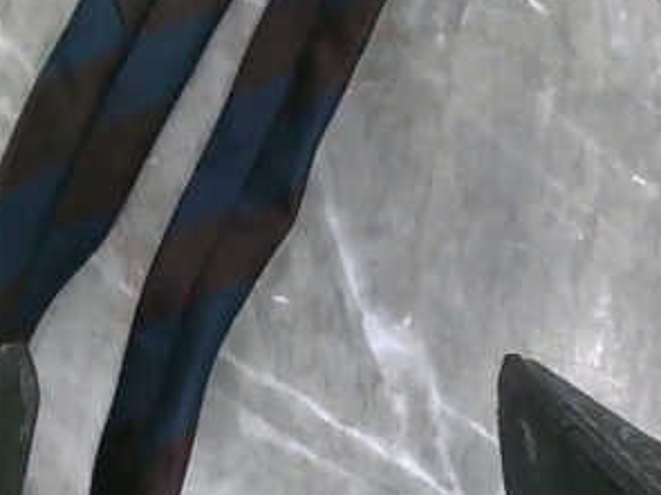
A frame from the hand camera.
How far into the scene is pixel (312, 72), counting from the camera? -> Roughly 10.3in.
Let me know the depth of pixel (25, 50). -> 10.2in, roughly.
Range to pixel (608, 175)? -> 10.7in from the camera.
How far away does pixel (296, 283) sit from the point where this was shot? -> Looks like 10.6in.
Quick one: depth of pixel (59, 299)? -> The camera is 10.4in from pixel (59, 299).
